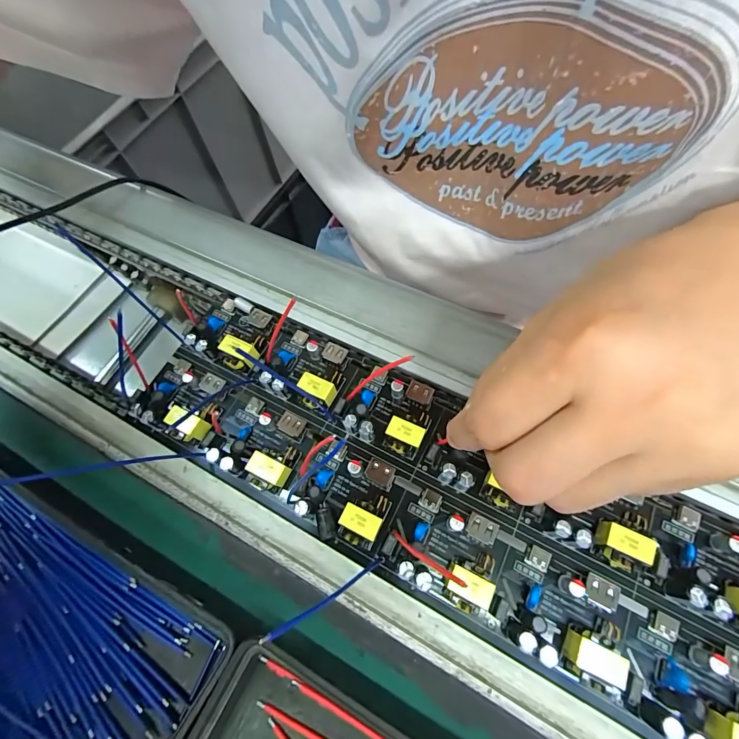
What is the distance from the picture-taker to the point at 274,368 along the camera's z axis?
20.2cm

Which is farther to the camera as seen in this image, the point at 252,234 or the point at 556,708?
the point at 252,234

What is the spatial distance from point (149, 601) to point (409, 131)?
0.249 m

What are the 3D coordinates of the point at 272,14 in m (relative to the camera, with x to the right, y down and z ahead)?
(-0.045, -0.164, 0.174)

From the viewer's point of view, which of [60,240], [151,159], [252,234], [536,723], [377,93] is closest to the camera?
[536,723]

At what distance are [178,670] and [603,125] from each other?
0.898 feet

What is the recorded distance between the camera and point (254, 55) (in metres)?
0.191

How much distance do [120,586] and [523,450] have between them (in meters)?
0.169

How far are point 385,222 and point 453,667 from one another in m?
0.238

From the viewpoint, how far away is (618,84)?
0.140 m

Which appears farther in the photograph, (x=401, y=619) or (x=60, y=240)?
(x=60, y=240)

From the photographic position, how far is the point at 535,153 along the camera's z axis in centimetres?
17.5

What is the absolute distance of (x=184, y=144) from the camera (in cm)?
55.7

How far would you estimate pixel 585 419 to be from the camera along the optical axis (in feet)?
0.348

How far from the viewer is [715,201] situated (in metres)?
0.177

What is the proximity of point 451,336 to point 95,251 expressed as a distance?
0.314 meters

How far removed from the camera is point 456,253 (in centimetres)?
24.4

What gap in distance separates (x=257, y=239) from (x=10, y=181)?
213mm

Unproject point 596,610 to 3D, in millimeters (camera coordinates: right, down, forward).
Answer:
(96, 102, 159)

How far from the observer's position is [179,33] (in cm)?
24.9

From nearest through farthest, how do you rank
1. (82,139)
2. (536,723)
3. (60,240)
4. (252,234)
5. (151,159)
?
(536,723) < (252,234) < (60,240) < (82,139) < (151,159)

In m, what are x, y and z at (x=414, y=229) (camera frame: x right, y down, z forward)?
(0.029, -0.092, 0.246)
